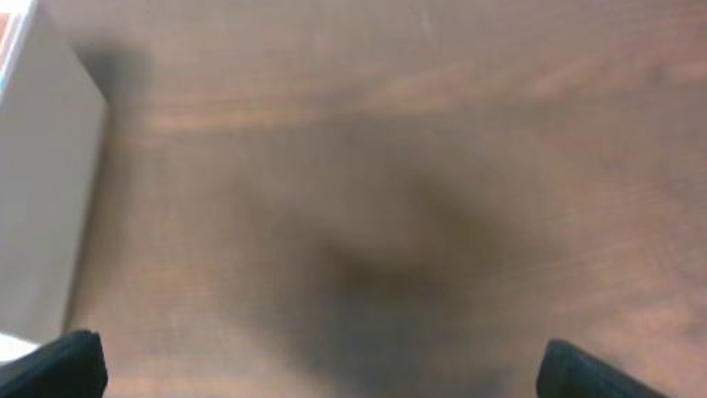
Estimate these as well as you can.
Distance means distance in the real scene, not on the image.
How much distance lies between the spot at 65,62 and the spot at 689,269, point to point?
It's about 39.9 centimetres.
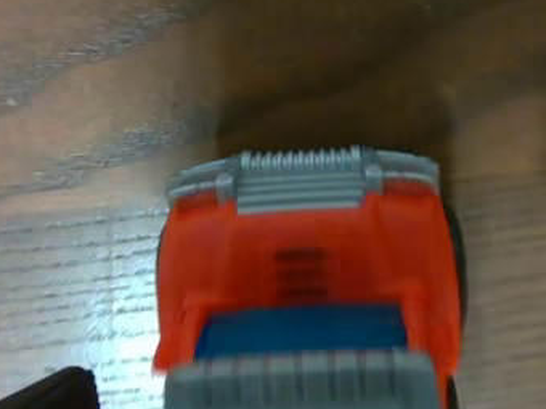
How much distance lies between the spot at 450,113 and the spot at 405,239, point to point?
It's about 4.4 centimetres.
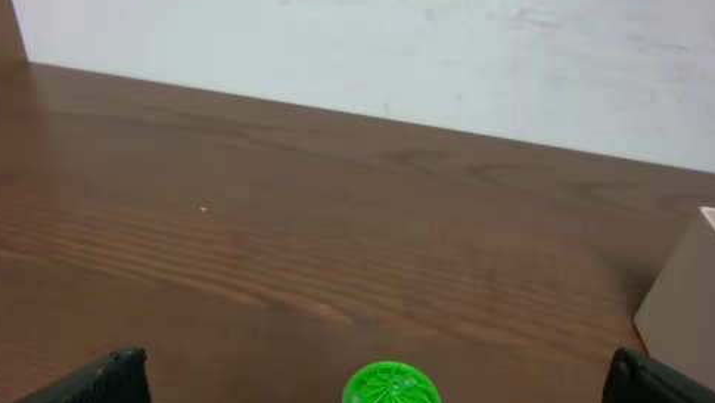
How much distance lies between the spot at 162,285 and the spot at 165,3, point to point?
It's about 40.1 centimetres.
